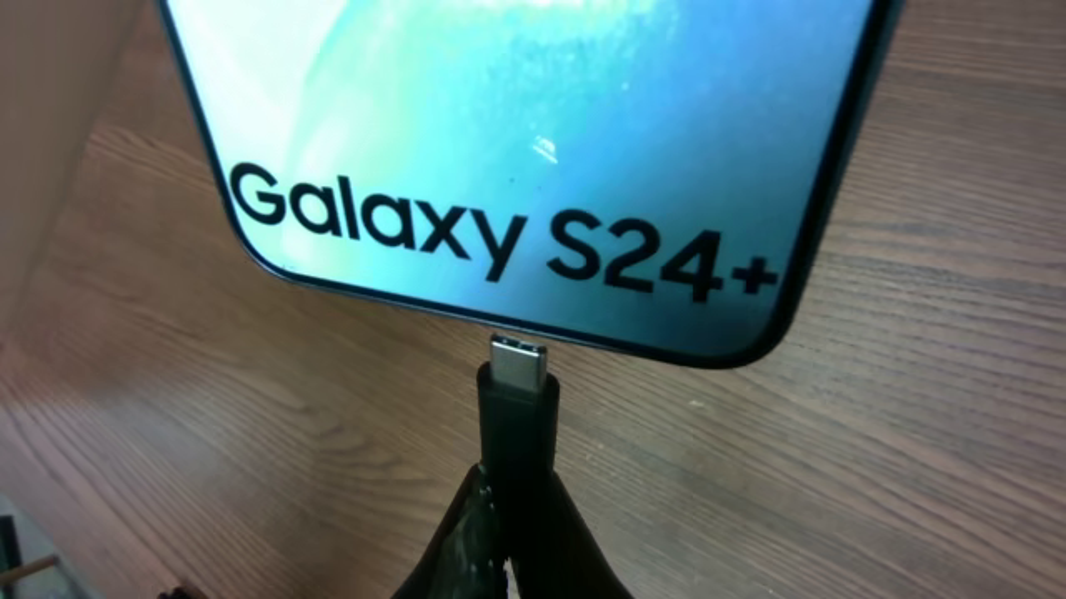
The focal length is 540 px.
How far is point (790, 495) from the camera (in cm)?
32.1
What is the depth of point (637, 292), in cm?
6.1
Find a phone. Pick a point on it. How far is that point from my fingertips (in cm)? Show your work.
Where the fingertips would meet: at (527, 495), depth ≈ 9.5 cm
Phone: at (545, 167), depth ≈ 5.6 cm
Forward = object depth - fingertip depth = 5.6 - 9.5 = -3.9 cm
Right of the fingertips ≈ 0.2 cm
Down from the fingertips ≈ -4.8 cm
Straight-line distance = sqrt(forward^2 + right^2 + down^2) = sqrt((-3.9)^2 + 0.2^2 + (-4.8)^2) = 6.2 cm
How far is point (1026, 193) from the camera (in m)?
0.301
